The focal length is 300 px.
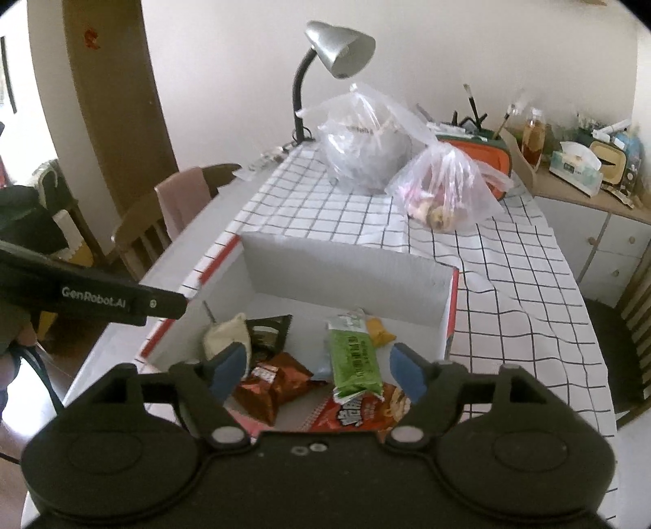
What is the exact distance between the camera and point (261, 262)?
1.328 feet

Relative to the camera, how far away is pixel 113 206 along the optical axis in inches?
71.31

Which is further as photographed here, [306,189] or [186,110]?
[186,110]

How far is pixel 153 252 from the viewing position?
2.563ft

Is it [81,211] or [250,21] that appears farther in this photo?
[81,211]

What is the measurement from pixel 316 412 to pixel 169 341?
173mm

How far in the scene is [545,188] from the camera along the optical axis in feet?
1.967

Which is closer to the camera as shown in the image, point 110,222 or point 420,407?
point 420,407

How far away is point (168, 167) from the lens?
7.857 ft

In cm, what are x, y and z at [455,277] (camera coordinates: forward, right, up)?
(29.4, 14.1, 0.0)

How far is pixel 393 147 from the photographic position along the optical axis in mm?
576

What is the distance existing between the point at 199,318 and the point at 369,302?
212 millimetres

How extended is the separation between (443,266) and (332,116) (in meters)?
0.486

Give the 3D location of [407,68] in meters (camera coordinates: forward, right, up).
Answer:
(0.738, 0.265, 0.637)

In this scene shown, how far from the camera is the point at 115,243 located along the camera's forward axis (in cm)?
63.8

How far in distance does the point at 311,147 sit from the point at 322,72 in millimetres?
282

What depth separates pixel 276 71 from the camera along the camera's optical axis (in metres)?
0.826

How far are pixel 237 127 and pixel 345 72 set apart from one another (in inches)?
21.23

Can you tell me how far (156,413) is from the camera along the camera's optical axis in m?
0.304

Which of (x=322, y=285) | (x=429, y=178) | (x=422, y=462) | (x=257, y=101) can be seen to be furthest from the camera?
(x=257, y=101)

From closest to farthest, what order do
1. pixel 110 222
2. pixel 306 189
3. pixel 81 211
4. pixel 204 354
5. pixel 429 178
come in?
pixel 204 354 < pixel 429 178 < pixel 306 189 < pixel 81 211 < pixel 110 222

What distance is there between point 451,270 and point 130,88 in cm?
260.6

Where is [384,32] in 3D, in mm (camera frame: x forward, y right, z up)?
(673, 193, 731)
